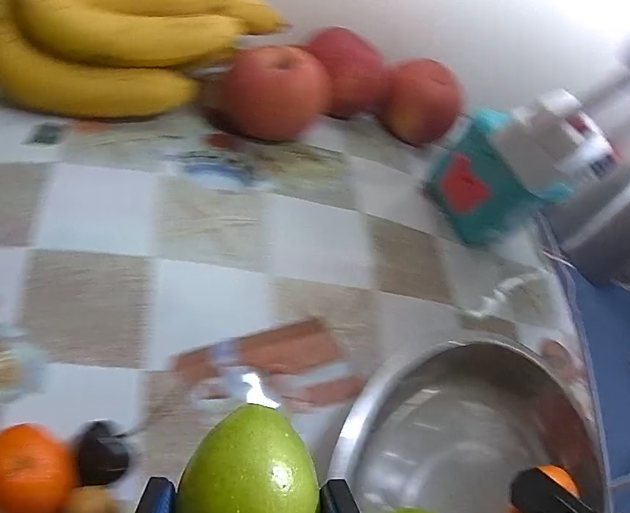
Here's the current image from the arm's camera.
Estimate, in the real 3D scene, the distance from the spot at pixel [1, 202] to the spot at pixel [236, 231]. I need it in centimetres. Just the number.
Answer:
13.9
What's the distance from my viewpoint to the spot at pixel [595, 124] (centimetres)? Just the number.
Answer:
25.8
Find the real distance, not the image one, between the spot at pixel [595, 124] and the spot at pixel [121, 434]. I need it in centimetres. Just the number.
Answer:
33.9
